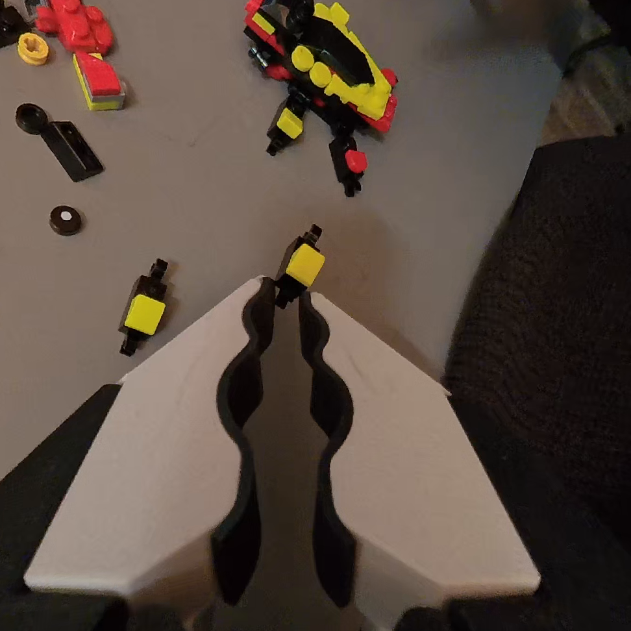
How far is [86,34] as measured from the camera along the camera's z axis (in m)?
0.154

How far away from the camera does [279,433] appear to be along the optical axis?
16.5cm

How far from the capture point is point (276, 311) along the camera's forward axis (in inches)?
6.99

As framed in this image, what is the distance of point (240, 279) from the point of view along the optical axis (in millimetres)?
172

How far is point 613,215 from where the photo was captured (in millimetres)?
244

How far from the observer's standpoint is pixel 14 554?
0.064m

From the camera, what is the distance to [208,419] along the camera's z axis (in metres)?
0.088

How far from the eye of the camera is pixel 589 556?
6.7cm
